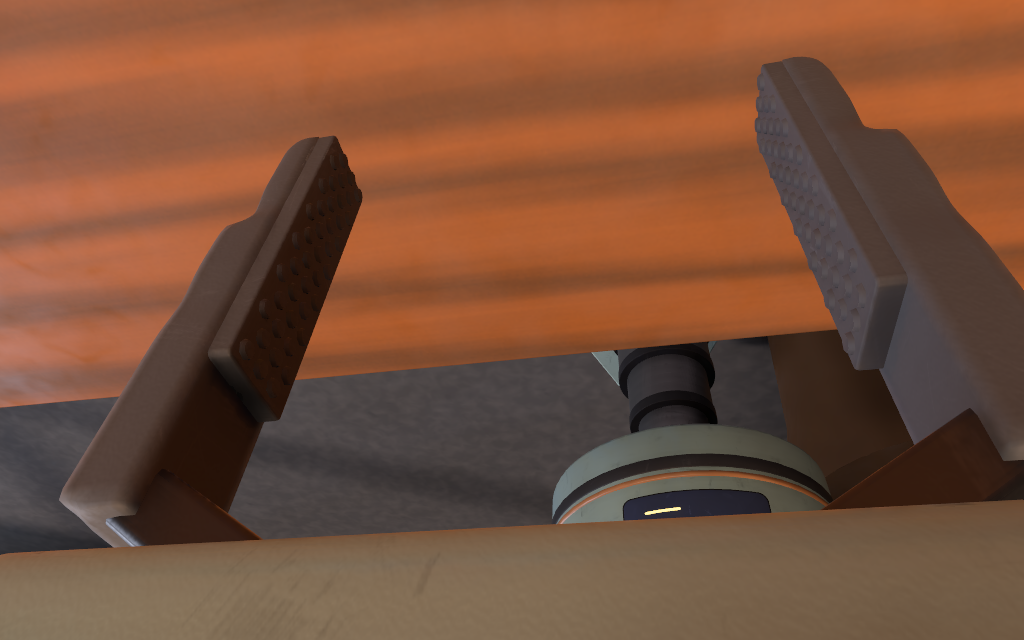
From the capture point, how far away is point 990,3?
0.241 meters

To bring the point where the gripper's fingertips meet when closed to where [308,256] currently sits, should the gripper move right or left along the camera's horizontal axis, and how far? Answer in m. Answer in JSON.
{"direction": "left", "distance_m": 0.041}

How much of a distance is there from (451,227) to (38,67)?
188 mm

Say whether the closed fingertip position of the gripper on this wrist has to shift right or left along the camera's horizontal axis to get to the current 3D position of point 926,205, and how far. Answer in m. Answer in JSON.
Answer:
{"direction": "right", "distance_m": 0.045}

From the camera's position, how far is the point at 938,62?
0.841 ft

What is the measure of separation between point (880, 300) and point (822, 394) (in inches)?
54.98

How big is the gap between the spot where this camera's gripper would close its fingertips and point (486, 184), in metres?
0.180

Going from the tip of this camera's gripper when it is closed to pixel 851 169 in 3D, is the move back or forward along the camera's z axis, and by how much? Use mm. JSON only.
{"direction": "back", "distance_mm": 41}

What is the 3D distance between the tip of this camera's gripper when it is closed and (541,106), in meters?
0.158

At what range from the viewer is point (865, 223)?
82mm

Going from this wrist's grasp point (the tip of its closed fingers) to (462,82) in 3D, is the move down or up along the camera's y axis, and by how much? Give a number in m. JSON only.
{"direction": "up", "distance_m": 0.063}

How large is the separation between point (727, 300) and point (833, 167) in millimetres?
267

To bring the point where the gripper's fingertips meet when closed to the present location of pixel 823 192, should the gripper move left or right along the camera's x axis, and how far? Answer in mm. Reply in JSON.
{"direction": "right", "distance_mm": 37}

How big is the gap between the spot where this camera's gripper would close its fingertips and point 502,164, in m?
0.173

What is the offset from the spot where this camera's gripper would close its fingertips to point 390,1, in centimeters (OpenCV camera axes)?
(-5.3, -8.6, 12.2)

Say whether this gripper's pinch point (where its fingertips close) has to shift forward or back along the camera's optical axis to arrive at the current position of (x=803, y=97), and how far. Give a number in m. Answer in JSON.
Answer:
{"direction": "back", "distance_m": 0.024}

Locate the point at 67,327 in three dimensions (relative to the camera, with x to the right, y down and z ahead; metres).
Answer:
(-0.266, 0.004, 0.392)

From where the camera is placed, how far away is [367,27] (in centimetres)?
25.9

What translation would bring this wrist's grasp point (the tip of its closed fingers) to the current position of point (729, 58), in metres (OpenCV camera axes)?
(0.080, -0.067, 0.130)

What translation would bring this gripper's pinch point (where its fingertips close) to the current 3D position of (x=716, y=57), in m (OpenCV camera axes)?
(0.075, -0.068, 0.130)
